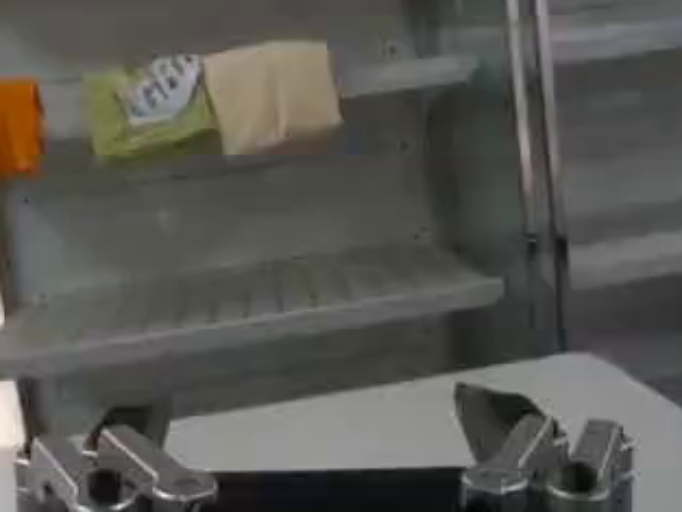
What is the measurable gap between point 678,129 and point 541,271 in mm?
689

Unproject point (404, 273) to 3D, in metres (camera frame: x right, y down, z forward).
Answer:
(0.110, 0.031, 1.293)

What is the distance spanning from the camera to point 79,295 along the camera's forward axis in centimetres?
144.1

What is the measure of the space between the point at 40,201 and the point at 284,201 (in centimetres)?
49.7

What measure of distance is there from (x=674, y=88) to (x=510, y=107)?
67.1 cm

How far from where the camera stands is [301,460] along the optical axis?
1.712ft

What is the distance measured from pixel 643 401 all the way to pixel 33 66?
130.9 cm

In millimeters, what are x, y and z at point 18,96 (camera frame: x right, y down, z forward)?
(-488, -240, 1061)

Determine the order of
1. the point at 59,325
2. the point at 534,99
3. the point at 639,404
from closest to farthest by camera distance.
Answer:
the point at 639,404
the point at 534,99
the point at 59,325

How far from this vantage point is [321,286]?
1275 millimetres

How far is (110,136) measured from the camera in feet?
3.49

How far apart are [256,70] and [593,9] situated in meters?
0.81

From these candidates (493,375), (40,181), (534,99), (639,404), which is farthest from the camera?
(40,181)

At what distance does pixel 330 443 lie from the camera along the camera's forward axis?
545 mm

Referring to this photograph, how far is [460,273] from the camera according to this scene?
1258mm

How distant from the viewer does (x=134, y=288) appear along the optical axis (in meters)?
1.43

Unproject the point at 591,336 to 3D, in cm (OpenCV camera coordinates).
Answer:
(52.5, 16.9, 154.9)

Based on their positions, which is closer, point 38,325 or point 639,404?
point 639,404

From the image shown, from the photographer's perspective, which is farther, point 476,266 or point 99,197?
point 99,197

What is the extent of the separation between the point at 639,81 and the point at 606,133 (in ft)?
0.41

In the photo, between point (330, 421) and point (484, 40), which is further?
point (484, 40)

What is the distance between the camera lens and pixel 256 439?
0.56 metres

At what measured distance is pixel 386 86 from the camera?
3.705 ft
